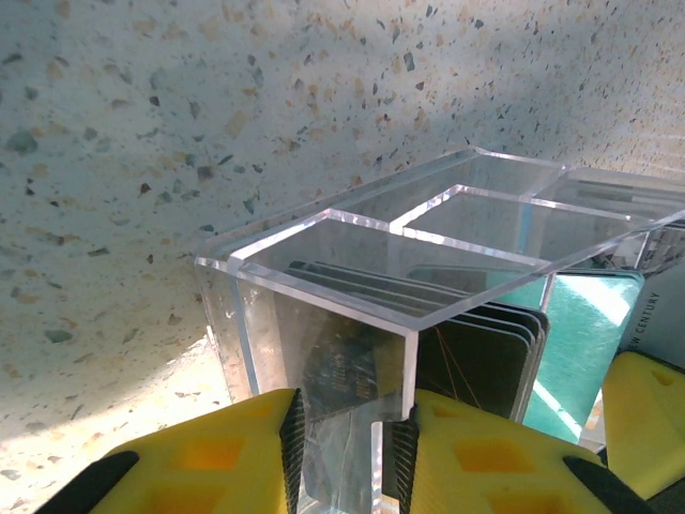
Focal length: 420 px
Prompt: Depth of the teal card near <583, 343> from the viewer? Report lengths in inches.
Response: Approx. 4.2in.

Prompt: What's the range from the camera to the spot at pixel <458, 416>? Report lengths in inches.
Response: Approx. 2.9in.

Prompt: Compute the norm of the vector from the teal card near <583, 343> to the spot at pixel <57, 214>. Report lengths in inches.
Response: Approx. 4.7in.

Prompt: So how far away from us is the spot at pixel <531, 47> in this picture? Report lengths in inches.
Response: Approx. 5.3in.

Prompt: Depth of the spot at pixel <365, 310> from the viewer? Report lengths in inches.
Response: Approx. 3.0in.

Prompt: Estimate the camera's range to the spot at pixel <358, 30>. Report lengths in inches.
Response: Approx. 3.6in.

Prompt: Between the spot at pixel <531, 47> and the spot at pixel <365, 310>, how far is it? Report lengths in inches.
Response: Approx. 4.5in.

